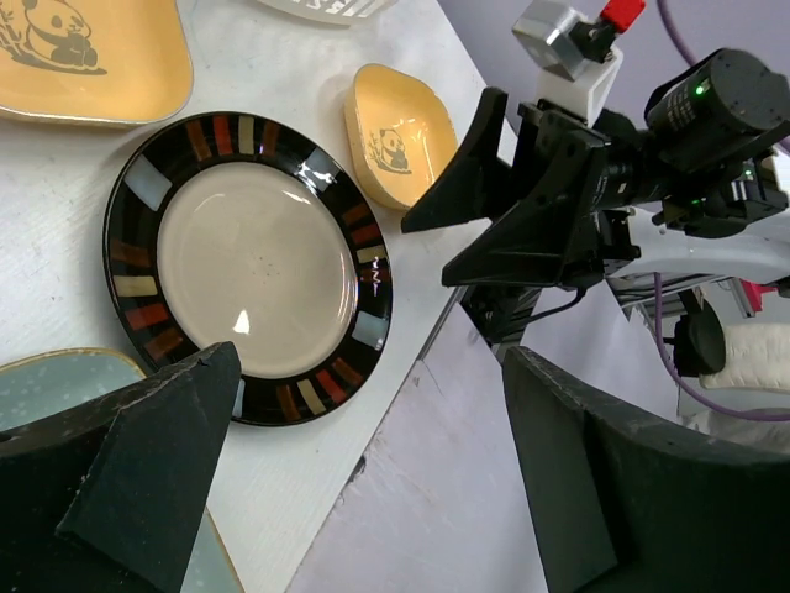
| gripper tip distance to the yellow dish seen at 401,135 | 16 in |
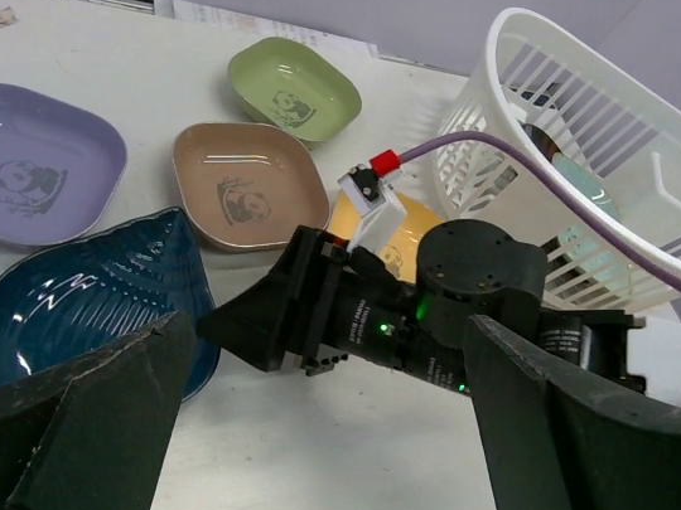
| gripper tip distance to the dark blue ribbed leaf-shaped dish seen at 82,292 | 12 in |
